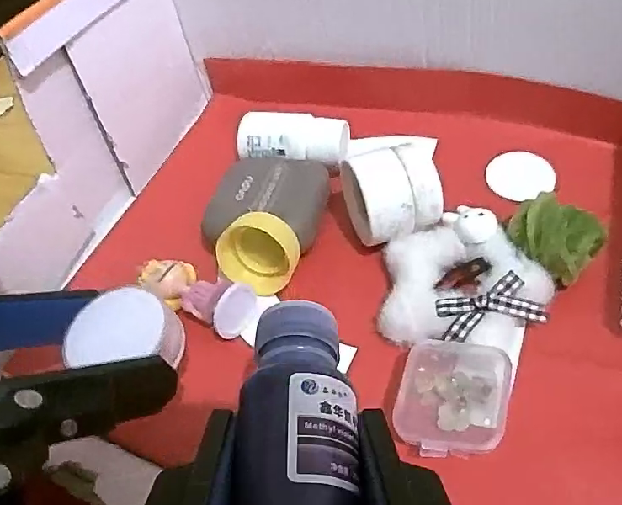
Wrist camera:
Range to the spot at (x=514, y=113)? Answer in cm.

about 23.3 centimetres

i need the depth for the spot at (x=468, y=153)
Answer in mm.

about 235 millimetres

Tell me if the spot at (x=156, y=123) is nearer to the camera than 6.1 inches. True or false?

false

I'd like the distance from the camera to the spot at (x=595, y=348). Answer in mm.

about 159 millimetres

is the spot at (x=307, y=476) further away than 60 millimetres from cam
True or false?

true

